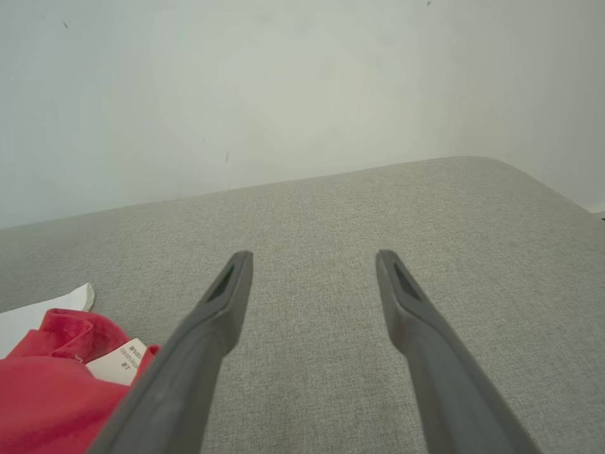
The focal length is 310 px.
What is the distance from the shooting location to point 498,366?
7.01 inches

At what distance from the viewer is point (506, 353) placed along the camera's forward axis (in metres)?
0.18

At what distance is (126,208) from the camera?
0.45 m

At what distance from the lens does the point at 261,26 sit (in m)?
0.48

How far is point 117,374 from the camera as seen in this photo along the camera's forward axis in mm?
178

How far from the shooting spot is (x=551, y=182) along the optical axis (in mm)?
650

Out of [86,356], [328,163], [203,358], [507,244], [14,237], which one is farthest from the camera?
[328,163]

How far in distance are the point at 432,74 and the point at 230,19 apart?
0.34 metres

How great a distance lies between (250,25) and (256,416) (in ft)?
1.70

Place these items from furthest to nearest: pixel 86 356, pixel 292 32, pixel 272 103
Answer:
1. pixel 272 103
2. pixel 292 32
3. pixel 86 356

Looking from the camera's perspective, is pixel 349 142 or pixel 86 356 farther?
pixel 349 142

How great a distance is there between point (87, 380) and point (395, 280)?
0.520 feet

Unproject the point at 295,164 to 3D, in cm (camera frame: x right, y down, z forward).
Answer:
(-1.4, -12.0, 59.9)

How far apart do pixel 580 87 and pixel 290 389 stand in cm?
74.6

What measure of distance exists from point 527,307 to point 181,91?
21.78 inches

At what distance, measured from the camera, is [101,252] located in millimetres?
330

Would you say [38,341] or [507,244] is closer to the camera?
[38,341]

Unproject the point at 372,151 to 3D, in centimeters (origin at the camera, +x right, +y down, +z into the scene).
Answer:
(13.5, -14.5, 59.2)

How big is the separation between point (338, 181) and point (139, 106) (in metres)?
0.37

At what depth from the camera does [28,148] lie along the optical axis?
1.824 ft

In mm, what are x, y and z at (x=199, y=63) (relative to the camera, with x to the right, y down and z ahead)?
(-164, -261, 501)

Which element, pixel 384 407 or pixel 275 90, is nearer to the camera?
pixel 384 407

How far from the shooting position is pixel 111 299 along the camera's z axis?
0.26 metres
